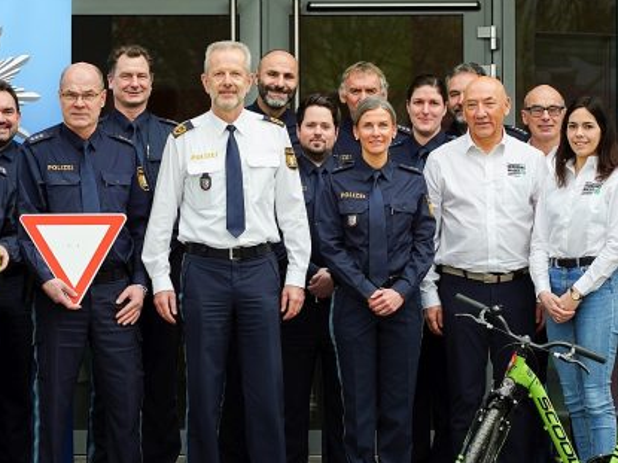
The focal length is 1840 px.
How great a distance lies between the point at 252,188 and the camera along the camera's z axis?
27.3 ft

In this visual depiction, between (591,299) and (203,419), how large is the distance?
1.87 metres

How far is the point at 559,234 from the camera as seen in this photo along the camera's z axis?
8.55 metres

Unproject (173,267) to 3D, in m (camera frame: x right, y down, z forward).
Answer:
(-0.65, 0.17, 8.80)

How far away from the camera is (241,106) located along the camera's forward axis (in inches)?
333

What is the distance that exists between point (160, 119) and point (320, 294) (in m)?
1.17

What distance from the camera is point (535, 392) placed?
759cm

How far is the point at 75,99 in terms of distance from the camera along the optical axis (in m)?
8.46

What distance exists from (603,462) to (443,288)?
52.3 inches

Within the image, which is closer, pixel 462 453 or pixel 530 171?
pixel 462 453

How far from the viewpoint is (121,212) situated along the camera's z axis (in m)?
8.51

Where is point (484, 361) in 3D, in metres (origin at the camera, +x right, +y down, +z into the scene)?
(0.82, 0.60, 8.61)

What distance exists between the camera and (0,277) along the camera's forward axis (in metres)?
8.54

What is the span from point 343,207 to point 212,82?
831 millimetres

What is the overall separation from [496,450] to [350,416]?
4.13ft

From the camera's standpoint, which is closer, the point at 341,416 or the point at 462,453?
the point at 462,453

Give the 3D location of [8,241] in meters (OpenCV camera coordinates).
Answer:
(-1.33, 0.05, 8.15)

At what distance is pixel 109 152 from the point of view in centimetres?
857

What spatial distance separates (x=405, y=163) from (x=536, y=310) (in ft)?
3.12

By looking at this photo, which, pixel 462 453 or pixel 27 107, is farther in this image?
pixel 27 107

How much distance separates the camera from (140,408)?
28.1 feet
